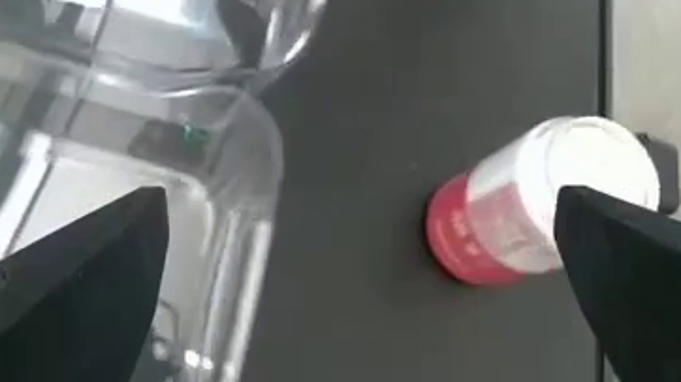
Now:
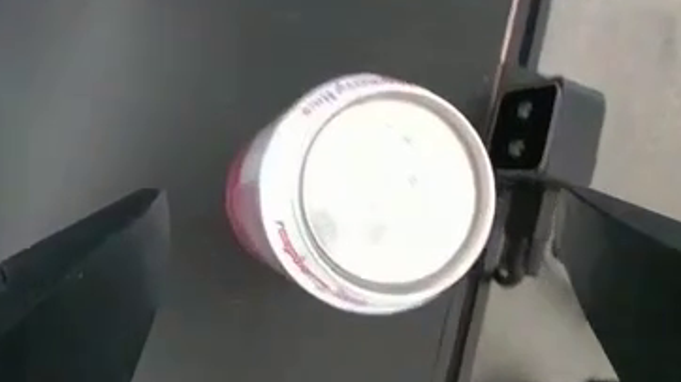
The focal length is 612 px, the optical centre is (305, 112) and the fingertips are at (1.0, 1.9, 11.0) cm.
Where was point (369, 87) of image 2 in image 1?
[569, 121]
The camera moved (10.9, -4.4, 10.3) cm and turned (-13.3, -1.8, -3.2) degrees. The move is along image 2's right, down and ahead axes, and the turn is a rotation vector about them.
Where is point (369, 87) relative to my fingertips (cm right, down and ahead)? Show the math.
Match in image 1: (569, 121)
Lens distortion: small
With the camera's turn undone = (569, 121) rotated by (13.3, 1.8, 3.2) degrees = (601, -8)
Parallax in x = 601 - 369 = 232 px
Pixels from centre = 601 - 305 = 296 px
Depth = (focal length * move right - pixels from centre * move ahead) / parallax = (612 * 10.9 - 296 * 10.3) / 232 = (6670.8 - 3048.8) / 232 = 3622 / 232 = 15.6 cm
Right of the camera = (x - centre x) * depth / focal length = (369 - 305) * 15.6 / 612 = 1.6 cm
Down from the camera = (y - centre y) * depth / focal length = (87 - 112) * 15.6 / 612 = -0.6 cm
Offset = (right, down, depth) - fingertips = (1.6, -0.6, 15.6) - (1.0, 1.9, 11.0) = (0.6, -2.5, 4.6) cm
Between the fingers? no
